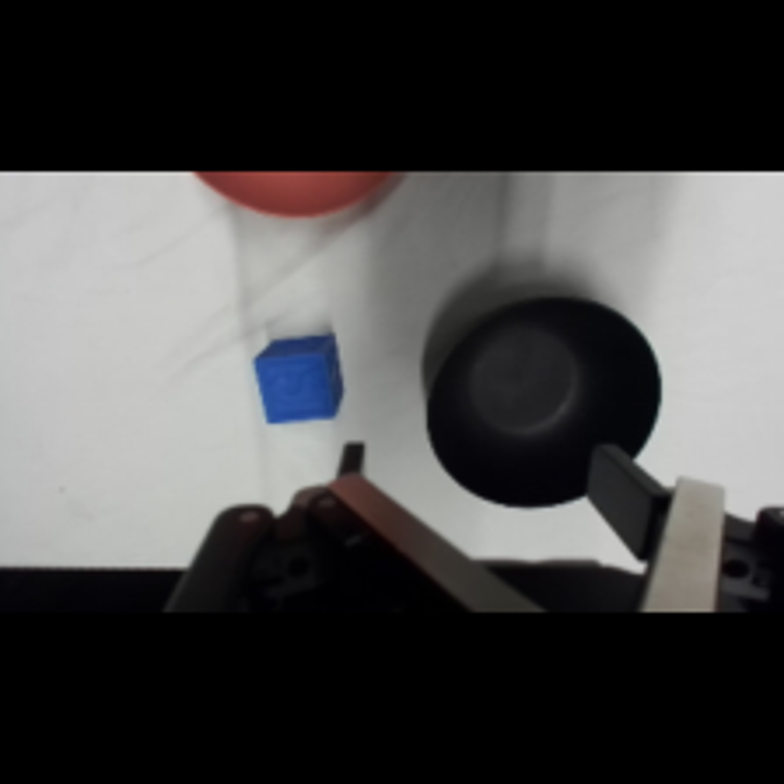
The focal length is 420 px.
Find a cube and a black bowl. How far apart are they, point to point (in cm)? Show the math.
Cube: at (299, 379), depth ≈ 33.2 cm
Black bowl: at (544, 400), depth ≈ 38.4 cm
Gap across the image ≈ 21.1 cm
Depth gap = 38.4 - 33.2 = 5.2 cm
Total distance = sqrt(gap across the image^2 + depth gap^2) = sqrt(21.1^2 + 5.2^2) = 21.7 cm
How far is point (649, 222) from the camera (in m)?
0.331
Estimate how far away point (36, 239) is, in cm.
33.6
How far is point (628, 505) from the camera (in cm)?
12.4
